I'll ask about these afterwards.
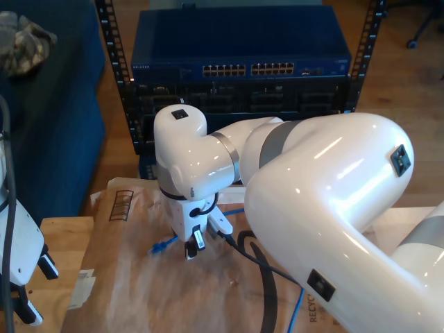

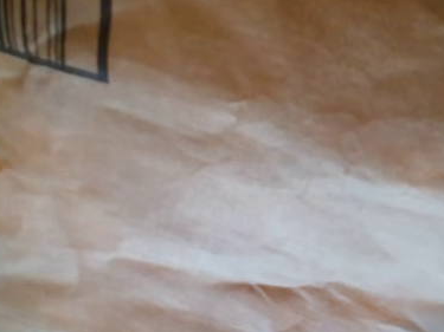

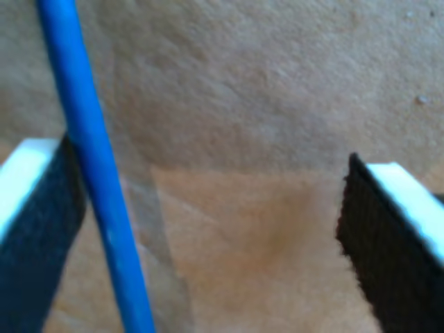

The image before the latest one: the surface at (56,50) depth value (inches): 8.5
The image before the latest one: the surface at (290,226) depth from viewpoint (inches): 9.4
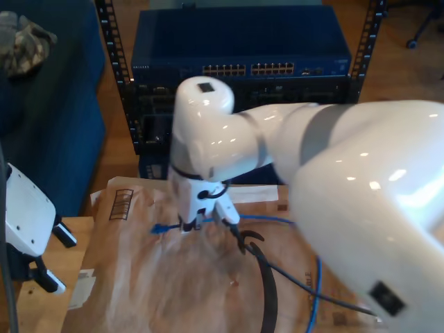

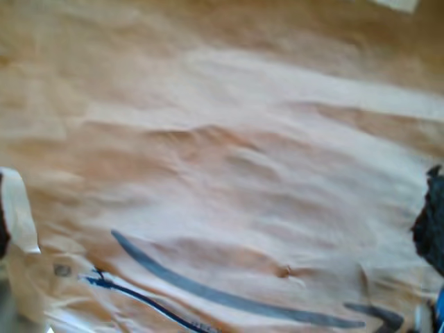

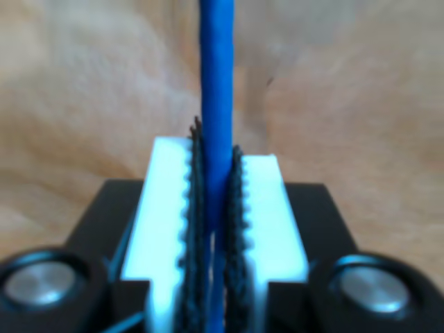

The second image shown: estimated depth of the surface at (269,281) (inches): 10.5
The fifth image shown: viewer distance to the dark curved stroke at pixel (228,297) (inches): 16.2
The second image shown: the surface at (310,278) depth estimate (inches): 10.1
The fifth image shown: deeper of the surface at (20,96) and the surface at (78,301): surface at (78,301)
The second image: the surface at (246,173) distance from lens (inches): 8.9
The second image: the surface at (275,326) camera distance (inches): 11.2
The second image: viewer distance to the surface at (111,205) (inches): 10.3
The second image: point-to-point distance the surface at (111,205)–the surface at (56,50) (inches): 2.7
